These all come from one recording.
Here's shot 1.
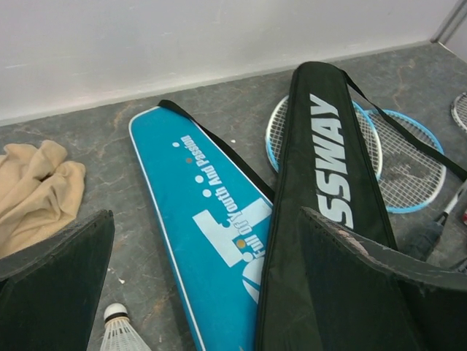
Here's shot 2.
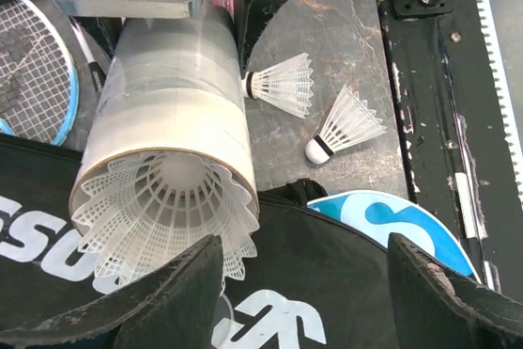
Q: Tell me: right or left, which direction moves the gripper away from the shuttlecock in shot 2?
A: left
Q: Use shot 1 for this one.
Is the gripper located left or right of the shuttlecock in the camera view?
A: right
